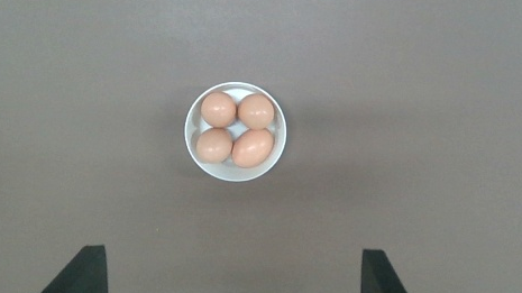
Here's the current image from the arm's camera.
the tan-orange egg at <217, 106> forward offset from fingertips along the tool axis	13.3 inches
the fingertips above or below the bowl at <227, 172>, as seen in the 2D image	below
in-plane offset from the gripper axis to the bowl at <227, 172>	1.3 inches left, 2.6 inches down
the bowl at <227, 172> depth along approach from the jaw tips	13.9 inches
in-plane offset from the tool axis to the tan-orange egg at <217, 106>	1.7 inches left, 0.6 inches up
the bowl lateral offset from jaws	1.3 inches left
